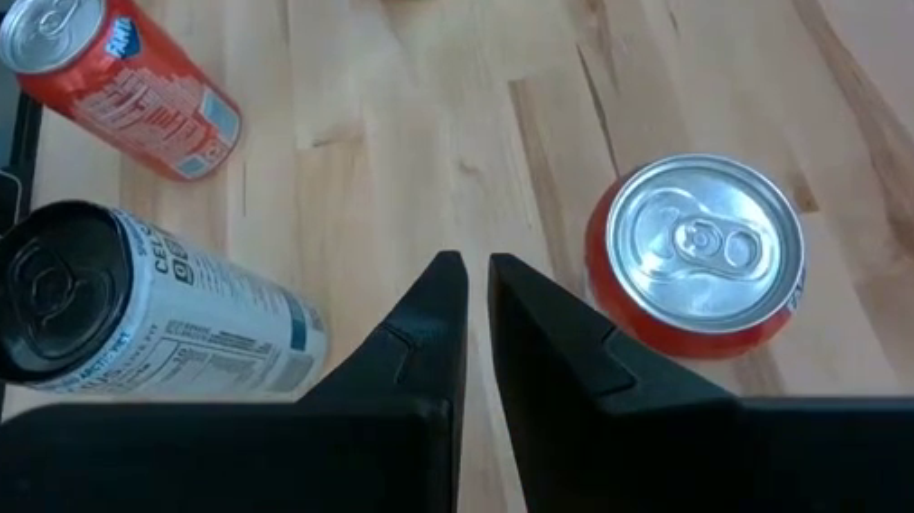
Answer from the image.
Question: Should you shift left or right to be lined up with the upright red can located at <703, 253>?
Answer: Right

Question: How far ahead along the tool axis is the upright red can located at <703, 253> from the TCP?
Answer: 54 millimeters

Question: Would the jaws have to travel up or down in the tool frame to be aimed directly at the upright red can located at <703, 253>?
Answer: Down

